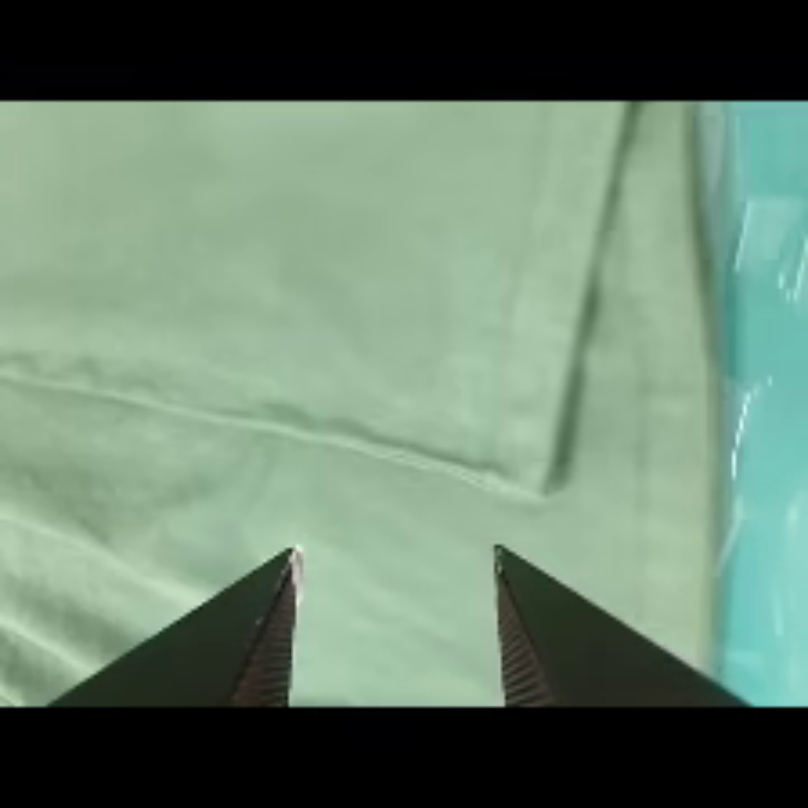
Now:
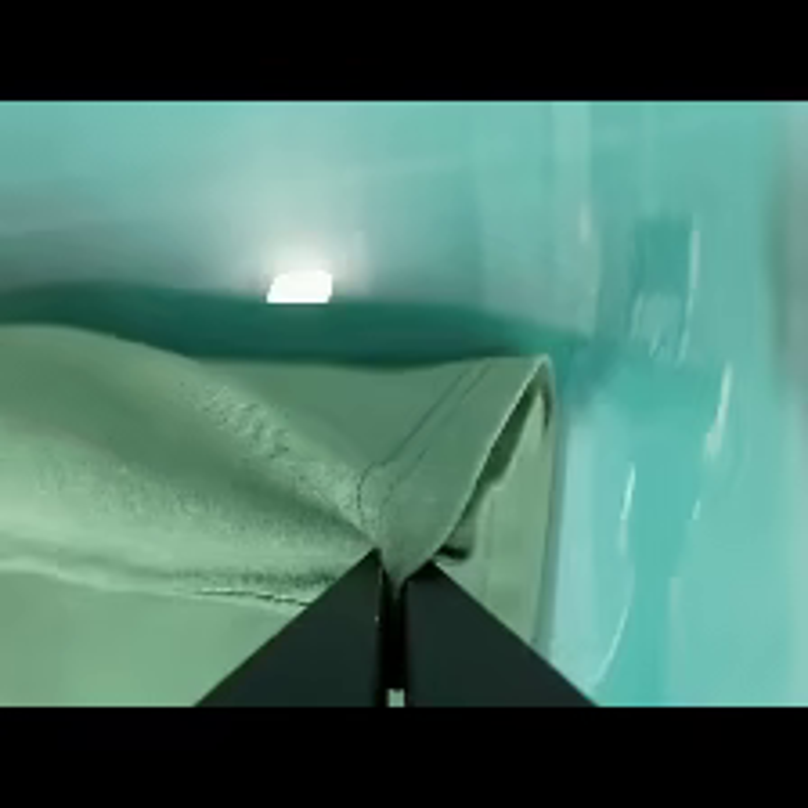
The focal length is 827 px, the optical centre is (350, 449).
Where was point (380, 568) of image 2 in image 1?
on the gripper
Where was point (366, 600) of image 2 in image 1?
on the gripper
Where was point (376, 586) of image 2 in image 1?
on the gripper
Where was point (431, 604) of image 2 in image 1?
on the gripper
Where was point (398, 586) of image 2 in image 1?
on the gripper
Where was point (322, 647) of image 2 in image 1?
on the gripper
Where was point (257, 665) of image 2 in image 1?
on the gripper
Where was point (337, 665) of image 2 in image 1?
on the gripper
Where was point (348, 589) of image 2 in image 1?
on the gripper
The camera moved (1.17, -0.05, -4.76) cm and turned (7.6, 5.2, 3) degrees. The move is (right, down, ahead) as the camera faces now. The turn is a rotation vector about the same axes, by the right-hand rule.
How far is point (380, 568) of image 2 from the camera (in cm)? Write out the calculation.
In image 1: it moves with the camera, so can't triangulate
Estimated depth ≈ 15.6 cm
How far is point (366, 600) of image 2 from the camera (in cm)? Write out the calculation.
In image 1: it moves with the camera, so can't triangulate
Estimated depth ≈ 13.8 cm
